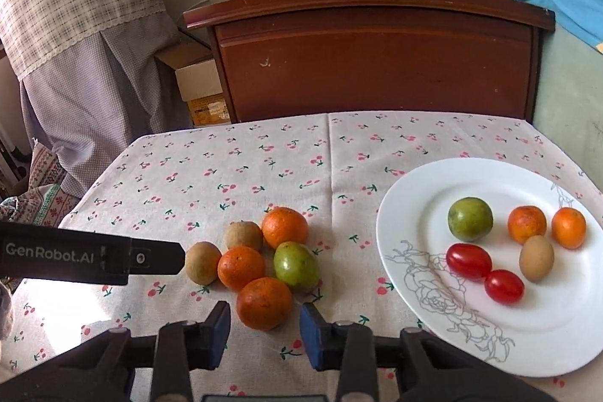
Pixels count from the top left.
<question>Is the orange at (264, 302) small enough across to fit a 20 mm opening? Answer in JSON.</question>
<answer>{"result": false}</answer>
<question>how far between the orange at (264, 302) and the white plate at (411, 220)
Give it in millimetres. Answer in JSON.</question>
<answer>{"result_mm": 121}</answer>
